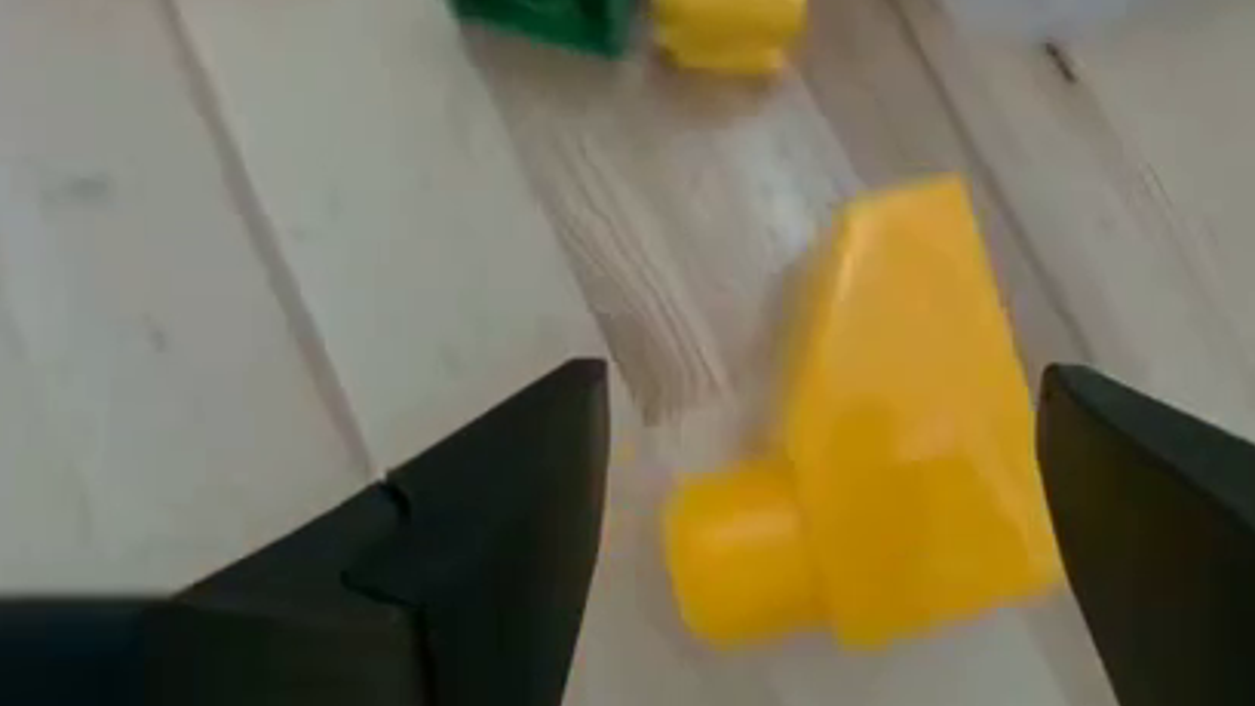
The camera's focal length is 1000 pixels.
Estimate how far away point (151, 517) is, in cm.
16.1
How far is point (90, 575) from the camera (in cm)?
15.8
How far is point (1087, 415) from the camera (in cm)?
9.2
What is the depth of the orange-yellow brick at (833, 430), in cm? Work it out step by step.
True size ~ 5.2 cm
Endpoints: (797, 303), (893, 640)
Size in pixels = sqrt((893 - 797)**2 + (640 - 303)**2) = 350 px
Distance = focal length * true size / size in pixels = 1000 * 5.2 / 350 = 14.9 cm
